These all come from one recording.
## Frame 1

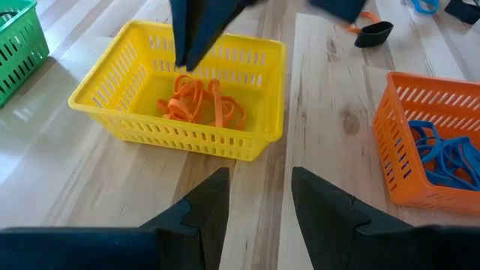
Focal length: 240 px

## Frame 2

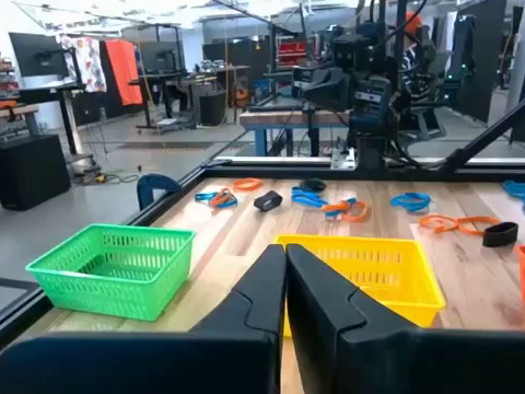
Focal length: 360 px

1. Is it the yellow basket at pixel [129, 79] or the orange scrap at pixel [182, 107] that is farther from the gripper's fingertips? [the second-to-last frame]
The yellow basket
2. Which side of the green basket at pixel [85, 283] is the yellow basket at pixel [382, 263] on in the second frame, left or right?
Right
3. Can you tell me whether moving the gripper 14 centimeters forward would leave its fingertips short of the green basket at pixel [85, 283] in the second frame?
Yep
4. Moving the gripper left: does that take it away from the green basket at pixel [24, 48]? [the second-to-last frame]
Nope
